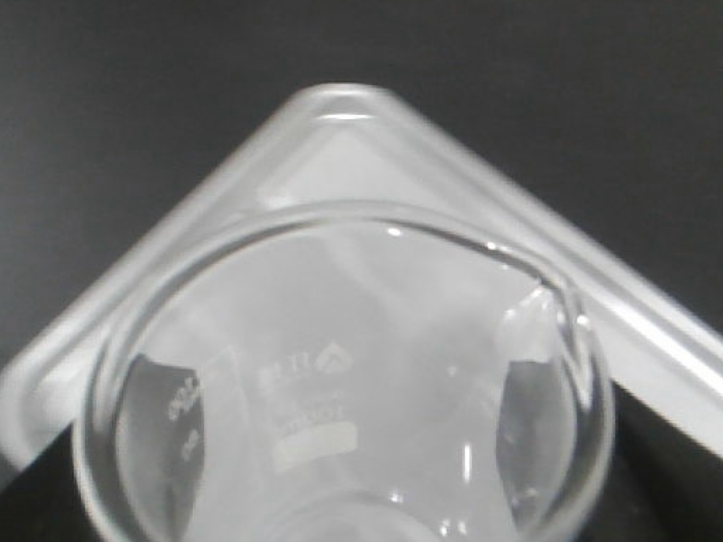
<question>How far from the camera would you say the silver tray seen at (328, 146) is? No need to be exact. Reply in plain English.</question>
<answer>The distance from the camera to the silver tray seen at (328, 146) is 9 inches.</answer>
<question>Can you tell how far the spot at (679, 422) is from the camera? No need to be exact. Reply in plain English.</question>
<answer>The range from the camera to the spot at (679, 422) is 8 inches.</answer>
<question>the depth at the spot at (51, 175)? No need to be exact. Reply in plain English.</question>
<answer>The scene depth at the spot at (51, 175) is 9 inches.</answer>
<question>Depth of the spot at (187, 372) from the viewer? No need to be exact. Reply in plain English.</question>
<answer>From where the picture was taken, the spot at (187, 372) is about 4 inches away.</answer>
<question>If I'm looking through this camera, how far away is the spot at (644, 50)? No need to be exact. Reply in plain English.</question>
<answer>The range from the camera to the spot at (644, 50) is 10 inches.</answer>
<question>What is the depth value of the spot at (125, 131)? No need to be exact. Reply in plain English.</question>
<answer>In camera coordinates, the spot at (125, 131) has a depth of 9 inches.</answer>
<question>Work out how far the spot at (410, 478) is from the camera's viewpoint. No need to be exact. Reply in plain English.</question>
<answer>The estimated depth of the spot at (410, 478) from the camera is 5 inches.</answer>
